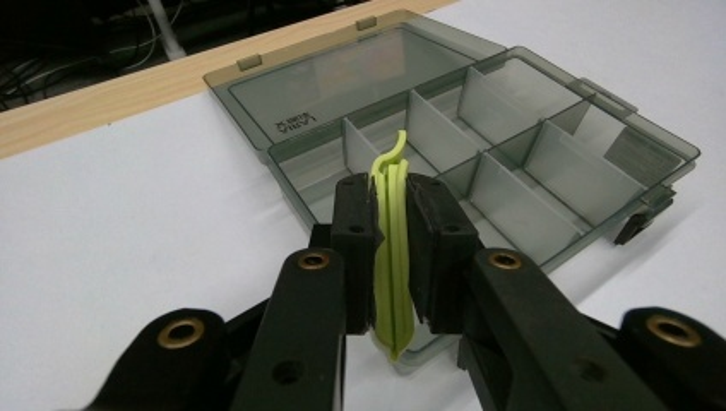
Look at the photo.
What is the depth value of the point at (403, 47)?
32.7 centimeters
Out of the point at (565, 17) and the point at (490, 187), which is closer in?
the point at (490, 187)
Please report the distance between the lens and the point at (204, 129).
27.1 centimeters
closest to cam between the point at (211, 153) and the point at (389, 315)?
the point at (389, 315)
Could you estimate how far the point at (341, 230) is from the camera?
8.0 centimeters
